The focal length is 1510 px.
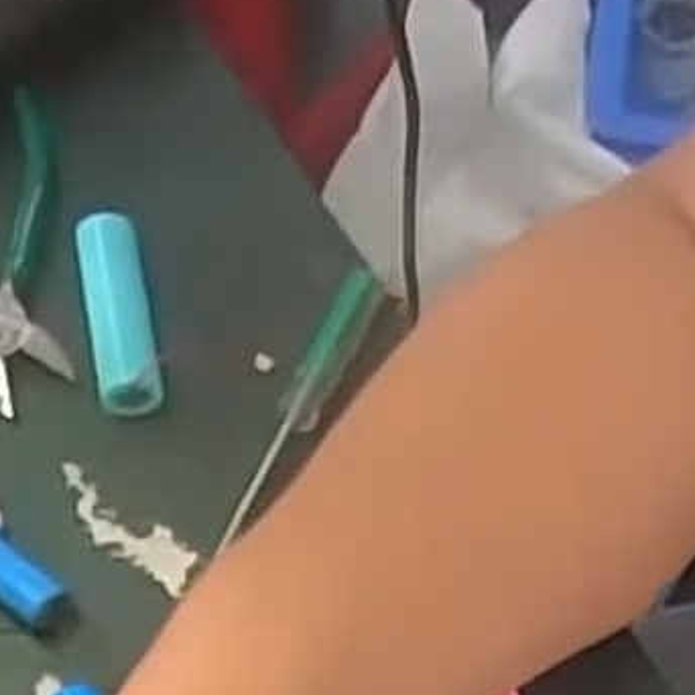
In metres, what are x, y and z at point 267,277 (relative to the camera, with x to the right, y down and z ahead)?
(-0.025, -0.022, 0.491)

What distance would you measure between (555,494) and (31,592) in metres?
0.155

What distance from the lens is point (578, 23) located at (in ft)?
3.459

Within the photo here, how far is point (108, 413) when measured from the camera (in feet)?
1.523

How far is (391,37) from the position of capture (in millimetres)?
1596

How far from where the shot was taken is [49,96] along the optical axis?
545 mm

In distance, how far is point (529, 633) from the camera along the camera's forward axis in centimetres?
36.2

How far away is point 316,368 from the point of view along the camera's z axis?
46.4 cm

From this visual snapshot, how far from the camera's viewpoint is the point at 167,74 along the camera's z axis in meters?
0.561

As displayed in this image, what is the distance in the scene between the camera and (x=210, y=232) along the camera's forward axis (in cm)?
50.2

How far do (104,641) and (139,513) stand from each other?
4.0 cm

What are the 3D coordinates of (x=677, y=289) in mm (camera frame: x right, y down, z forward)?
(87, -15, 397)

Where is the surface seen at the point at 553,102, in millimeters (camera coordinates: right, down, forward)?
(131, -154, 973)

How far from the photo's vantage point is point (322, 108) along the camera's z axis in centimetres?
151.9

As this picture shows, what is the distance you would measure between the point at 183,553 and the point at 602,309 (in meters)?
0.144

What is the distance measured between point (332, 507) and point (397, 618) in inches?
1.10
